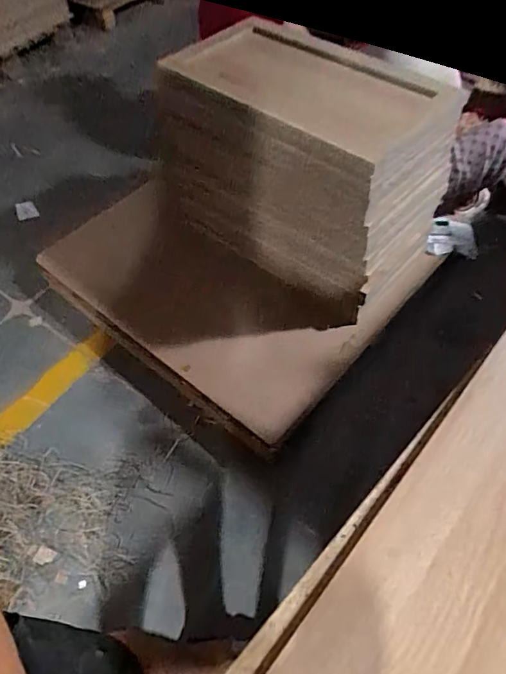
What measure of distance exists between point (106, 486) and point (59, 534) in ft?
0.54

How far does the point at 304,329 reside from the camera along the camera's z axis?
1.58 meters

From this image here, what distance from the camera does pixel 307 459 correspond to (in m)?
1.35

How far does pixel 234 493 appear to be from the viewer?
136.8cm

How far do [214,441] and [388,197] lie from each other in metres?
0.82

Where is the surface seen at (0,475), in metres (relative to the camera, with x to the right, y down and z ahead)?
(-0.724, 0.398, 1.396)

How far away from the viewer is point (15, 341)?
1717 millimetres

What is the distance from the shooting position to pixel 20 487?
54.34 inches

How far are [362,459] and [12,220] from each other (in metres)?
1.67

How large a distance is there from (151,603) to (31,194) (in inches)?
67.41

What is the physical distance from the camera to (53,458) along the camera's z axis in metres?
1.45

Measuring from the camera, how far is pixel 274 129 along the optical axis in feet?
3.90

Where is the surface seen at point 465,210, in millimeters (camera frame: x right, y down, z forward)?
(825, -493, 1893)

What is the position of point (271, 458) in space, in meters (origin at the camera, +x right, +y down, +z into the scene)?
(0.053, 0.342, 1.371)

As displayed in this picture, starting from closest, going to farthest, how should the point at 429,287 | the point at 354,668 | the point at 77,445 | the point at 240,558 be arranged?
the point at 354,668 → the point at 240,558 → the point at 77,445 → the point at 429,287

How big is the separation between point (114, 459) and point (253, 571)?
51.0cm

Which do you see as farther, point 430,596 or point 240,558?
point 240,558

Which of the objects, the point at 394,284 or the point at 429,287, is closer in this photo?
the point at 394,284

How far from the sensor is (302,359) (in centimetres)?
178.6

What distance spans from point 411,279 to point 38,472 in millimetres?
1325

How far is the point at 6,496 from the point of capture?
1.37 metres

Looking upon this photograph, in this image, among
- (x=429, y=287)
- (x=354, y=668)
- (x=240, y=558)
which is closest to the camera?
(x=354, y=668)

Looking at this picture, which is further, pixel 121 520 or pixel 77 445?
pixel 77 445
